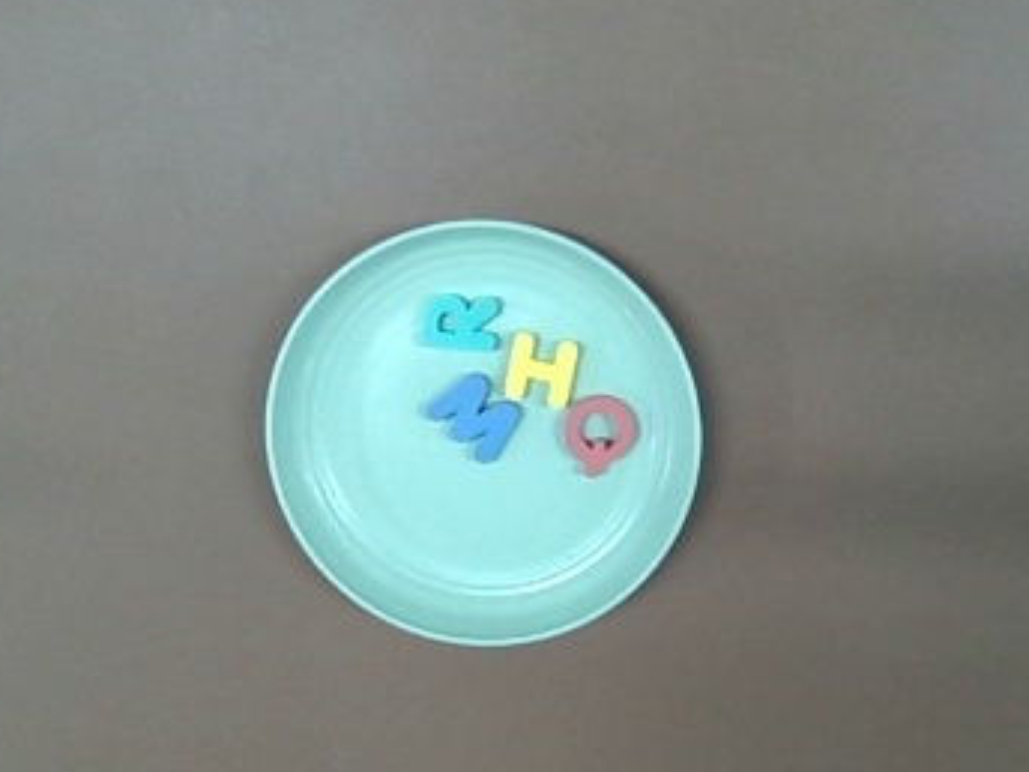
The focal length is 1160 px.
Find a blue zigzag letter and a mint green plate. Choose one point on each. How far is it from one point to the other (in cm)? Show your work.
Blue zigzag letter: pixel (480, 420), depth ≈ 54.2 cm
Mint green plate: pixel (507, 549), depth ≈ 56.0 cm
Difference in the image plane ≈ 6.3 cm
Depth difference = 56.0 - 54.2 = 1.8 cm
Straight-line distance = √(difference in the image plane² + depth difference²) = √(6.3² + 1.8²) = 6.6 cm
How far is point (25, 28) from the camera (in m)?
0.53
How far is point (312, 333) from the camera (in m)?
0.53
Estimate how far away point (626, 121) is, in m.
0.52
